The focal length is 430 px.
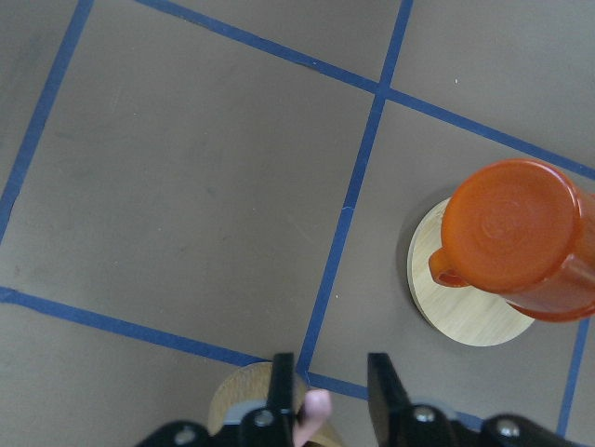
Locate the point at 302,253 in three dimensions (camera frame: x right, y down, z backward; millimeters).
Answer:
(2, 24, -339)

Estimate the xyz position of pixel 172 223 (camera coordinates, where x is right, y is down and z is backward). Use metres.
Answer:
(-0.095, 0.000, -0.323)

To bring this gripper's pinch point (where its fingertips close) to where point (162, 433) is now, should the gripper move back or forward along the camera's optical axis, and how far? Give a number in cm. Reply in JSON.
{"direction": "back", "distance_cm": 5.4}

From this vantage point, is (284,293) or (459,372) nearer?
(284,293)

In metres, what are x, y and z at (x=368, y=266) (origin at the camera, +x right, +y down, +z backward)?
(0.056, 0.035, -0.348)

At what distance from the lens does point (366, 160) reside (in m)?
0.353

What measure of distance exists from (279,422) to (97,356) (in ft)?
0.807

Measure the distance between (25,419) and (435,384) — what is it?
1.005 ft

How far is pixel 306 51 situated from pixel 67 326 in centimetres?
27.5

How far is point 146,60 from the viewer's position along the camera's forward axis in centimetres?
32.6

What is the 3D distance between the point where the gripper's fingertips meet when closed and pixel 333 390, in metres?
0.192

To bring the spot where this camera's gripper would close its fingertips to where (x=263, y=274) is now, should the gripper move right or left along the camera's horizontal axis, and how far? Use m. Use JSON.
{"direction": "left", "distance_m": 0.039}

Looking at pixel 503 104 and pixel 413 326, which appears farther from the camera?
pixel 503 104

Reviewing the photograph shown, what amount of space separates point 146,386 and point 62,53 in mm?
250

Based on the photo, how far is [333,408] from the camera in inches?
13.22

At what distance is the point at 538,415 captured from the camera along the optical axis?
1.208 ft

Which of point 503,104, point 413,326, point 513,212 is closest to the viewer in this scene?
point 513,212

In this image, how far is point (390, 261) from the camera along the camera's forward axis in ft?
1.154

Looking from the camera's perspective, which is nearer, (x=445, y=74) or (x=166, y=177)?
(x=166, y=177)

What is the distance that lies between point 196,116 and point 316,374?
21.9 cm

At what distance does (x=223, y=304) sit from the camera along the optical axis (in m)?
0.326

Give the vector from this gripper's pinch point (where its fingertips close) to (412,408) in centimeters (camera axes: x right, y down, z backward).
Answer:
(1.9, -0.8, 4.3)

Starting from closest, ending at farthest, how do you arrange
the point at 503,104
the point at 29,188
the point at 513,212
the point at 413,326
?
the point at 513,212, the point at 29,188, the point at 413,326, the point at 503,104

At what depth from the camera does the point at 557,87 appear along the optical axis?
0.390 m

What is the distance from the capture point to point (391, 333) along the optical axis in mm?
349

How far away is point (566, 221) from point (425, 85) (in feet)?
0.711

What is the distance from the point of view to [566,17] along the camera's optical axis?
0.396 meters
